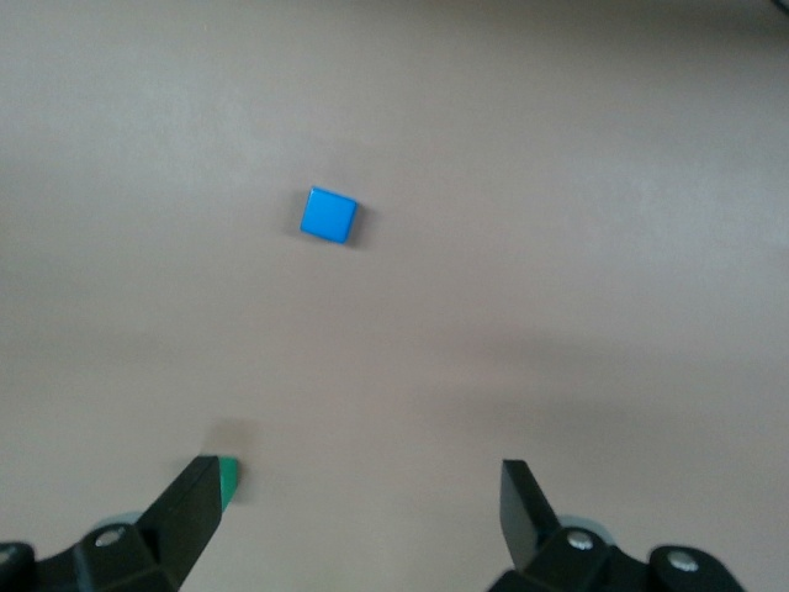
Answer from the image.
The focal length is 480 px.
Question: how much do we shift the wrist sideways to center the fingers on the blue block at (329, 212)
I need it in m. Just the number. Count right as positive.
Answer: -0.056

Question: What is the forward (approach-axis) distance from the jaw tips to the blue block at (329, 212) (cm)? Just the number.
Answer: 34.8

